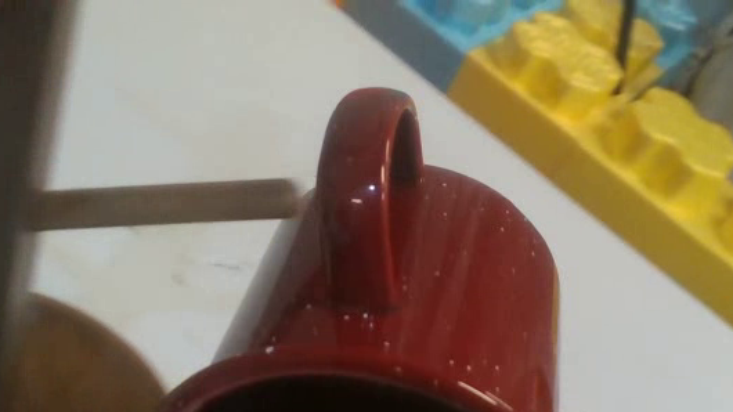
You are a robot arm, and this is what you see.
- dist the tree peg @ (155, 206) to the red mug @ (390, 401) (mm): 75
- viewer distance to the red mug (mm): 215
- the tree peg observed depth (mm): 199
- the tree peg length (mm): 60
